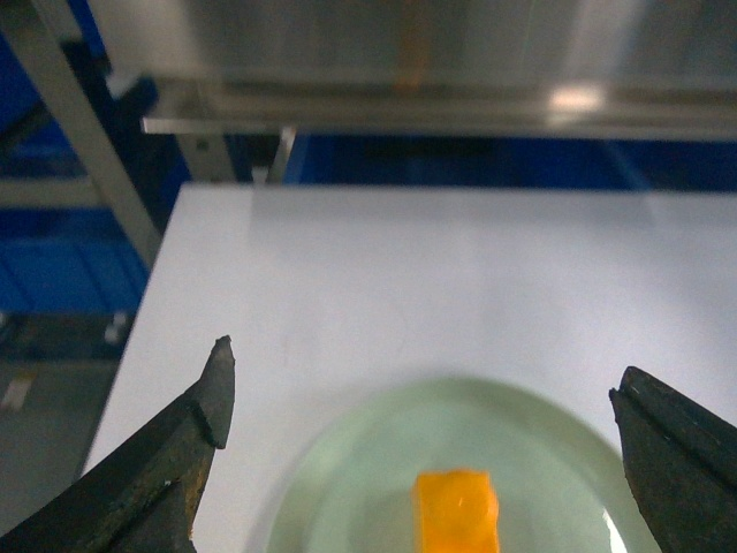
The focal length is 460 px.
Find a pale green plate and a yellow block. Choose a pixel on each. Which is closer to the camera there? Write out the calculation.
Pale green plate: pixel (358, 485), depth ≈ 22.9 cm
Yellow block: pixel (457, 512), depth ≈ 17.6 cm
Comparison: 17.6 < 22.9
Closer to the camera: yellow block
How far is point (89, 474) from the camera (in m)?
0.070
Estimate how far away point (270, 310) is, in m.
0.295
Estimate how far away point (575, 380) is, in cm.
26.7
